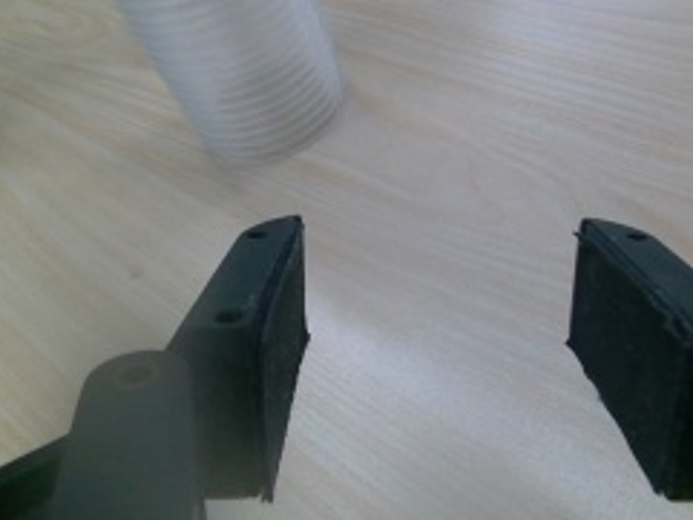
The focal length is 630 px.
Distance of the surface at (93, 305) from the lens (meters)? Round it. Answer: About 0.24 m.
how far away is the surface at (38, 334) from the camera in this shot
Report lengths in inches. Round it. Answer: Around 9 in.
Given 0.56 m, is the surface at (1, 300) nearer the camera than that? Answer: Yes
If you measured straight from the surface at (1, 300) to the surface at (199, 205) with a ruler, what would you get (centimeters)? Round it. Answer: Just about 9 cm.
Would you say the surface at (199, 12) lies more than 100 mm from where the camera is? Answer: Yes
